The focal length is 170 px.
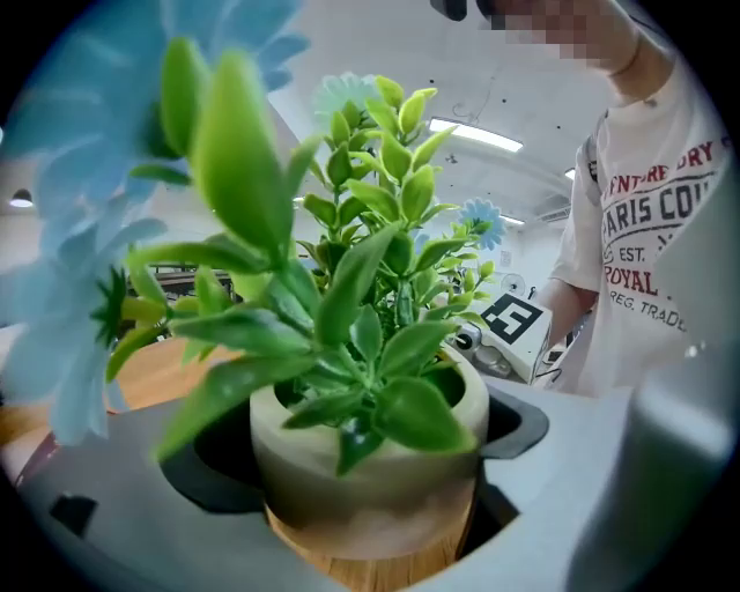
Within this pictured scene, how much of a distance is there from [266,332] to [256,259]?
28 mm

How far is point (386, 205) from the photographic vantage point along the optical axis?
0.09m

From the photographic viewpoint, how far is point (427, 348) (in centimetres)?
7.8

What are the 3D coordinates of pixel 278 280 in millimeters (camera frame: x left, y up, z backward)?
(36, 7, -66)

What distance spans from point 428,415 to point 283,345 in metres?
0.06

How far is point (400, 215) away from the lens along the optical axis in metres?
0.09

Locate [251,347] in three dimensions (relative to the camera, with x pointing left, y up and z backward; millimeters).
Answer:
(42, -18, -55)

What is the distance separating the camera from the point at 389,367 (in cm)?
7.4

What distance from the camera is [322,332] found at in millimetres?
64

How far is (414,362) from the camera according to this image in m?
0.08

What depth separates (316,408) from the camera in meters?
0.06

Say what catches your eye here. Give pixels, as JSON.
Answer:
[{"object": "pot", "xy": [371, 461]}]

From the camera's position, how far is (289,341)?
0.06 metres
